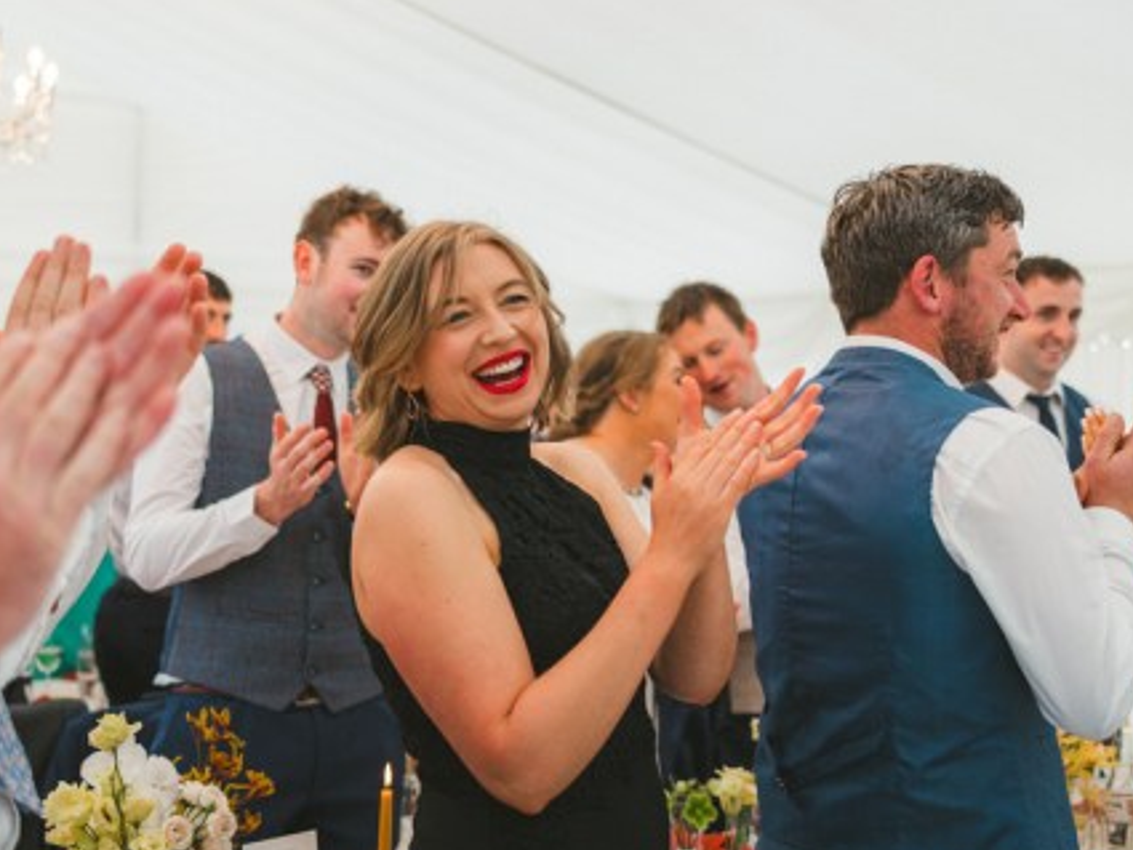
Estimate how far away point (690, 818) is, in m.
2.380
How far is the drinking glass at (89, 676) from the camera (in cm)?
495.3
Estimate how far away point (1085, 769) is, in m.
2.621
